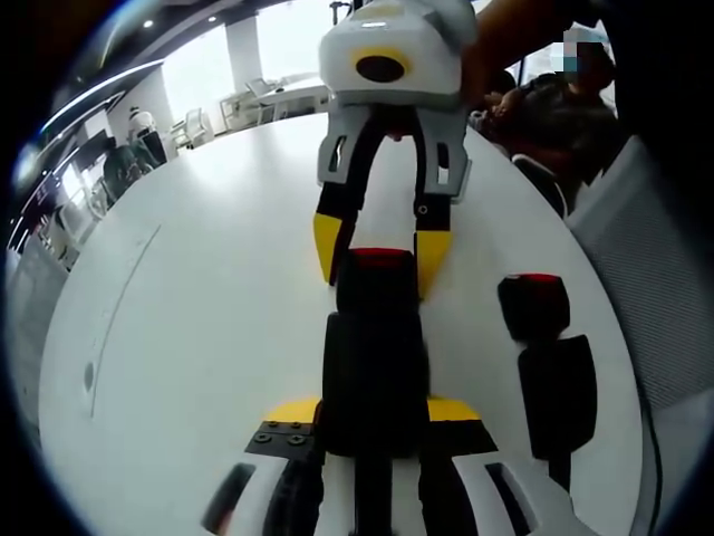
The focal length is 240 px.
The spot at pixel (x=302, y=214) appears at a camera distance of 22.3 cm.
In camera coordinates, the spot at pixel (x=464, y=120) has a depth of 11.2 cm.
From the look of it, the spot at pixel (x=399, y=89) is 9.4 cm from the camera.
Between the spot at pixel (x=229, y=381) and the spot at pixel (x=343, y=485), the greater distance from the camera belongs to the spot at pixel (x=229, y=381).
